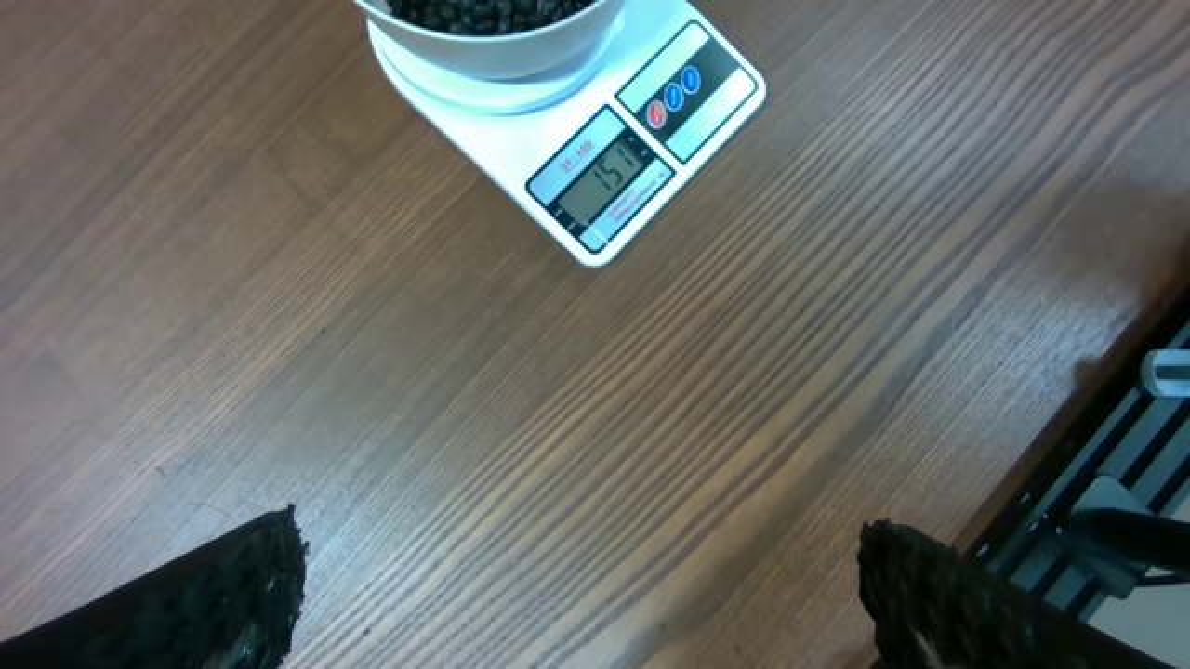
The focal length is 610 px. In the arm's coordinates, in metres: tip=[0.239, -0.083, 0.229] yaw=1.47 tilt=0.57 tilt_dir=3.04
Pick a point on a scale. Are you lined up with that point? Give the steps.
Scale: at (592, 136)
Spot straight below the gripper: (595, 446)
Offset right in the image ≈ -0.004 m
Offset up in the image ≈ 0.169 m
Image right, in the arm's axes = (cos(yaw), sin(yaw)) = (cos(1.47), sin(1.47)) = (0.101, 0.995)
Image up, in the arm's axes = (-sin(yaw), cos(yaw)) = (-0.995, 0.101)
Move = offset right · image right + offset up · image up = -0.004 · (0.101, 0.995) + 0.169 · (-0.995, 0.101) = (-0.169, 0.013) m
Goal = tip + move = (0.239, -0.083) + (-0.169, 0.013) = (0.070, -0.070) m
Distance to move = √((-0.169)² + 0.013²) = 0.169 m
Lined up (within 0.02 m)? 0.169 ≥ 0.02, so no
